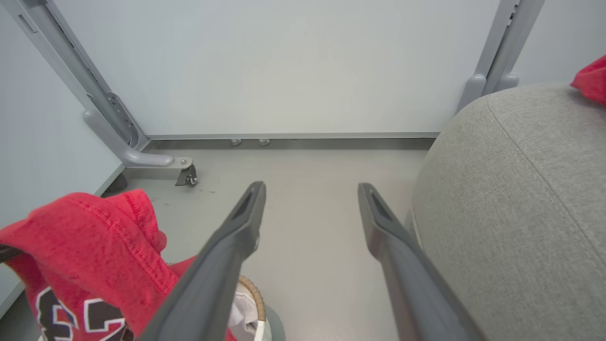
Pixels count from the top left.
* **est. distance the seat located at (511, 198) to the red jersey located at (89, 227):** 34.2 centimeters
* **distance from camera to the red jersey located at (89, 227):** 15.8 centimeters
* **camera range to the seat located at (511, 198):** 20.6 centimeters
